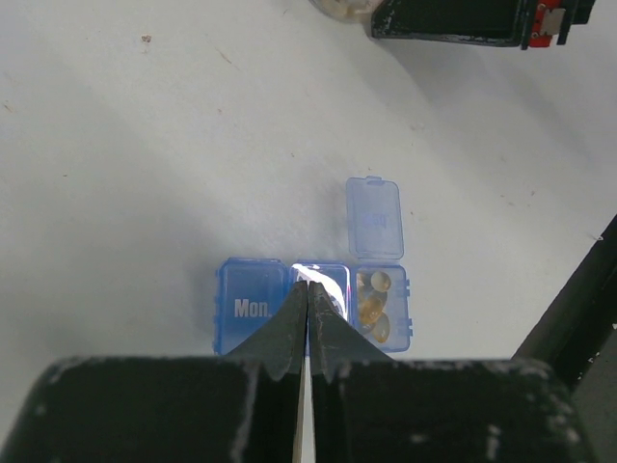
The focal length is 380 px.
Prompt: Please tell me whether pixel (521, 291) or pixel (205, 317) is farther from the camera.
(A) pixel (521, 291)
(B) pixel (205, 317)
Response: (A) pixel (521, 291)

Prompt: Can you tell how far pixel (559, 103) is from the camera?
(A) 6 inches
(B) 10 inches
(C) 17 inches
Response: (B) 10 inches

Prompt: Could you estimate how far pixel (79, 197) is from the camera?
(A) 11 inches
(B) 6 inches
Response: (B) 6 inches

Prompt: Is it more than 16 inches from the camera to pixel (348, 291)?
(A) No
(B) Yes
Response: (A) No

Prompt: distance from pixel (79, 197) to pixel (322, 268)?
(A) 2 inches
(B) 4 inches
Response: (B) 4 inches

